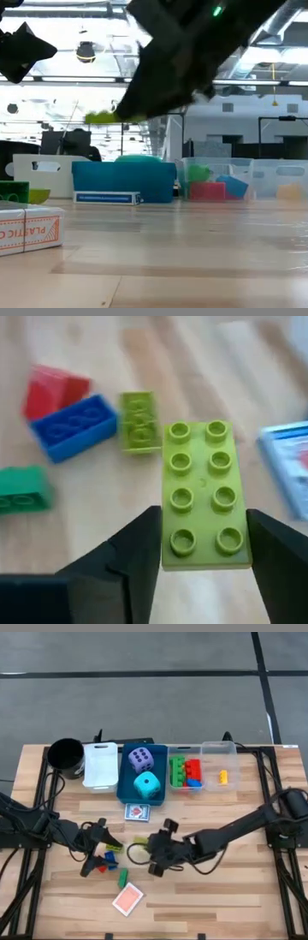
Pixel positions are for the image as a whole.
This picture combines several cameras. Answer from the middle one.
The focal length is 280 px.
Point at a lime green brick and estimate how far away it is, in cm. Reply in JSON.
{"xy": [203, 494], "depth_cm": 11.1}
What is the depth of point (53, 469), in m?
0.228
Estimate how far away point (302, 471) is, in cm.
23.3
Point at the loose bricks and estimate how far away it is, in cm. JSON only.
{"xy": [67, 424], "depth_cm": 23.0}
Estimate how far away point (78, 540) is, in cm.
20.2
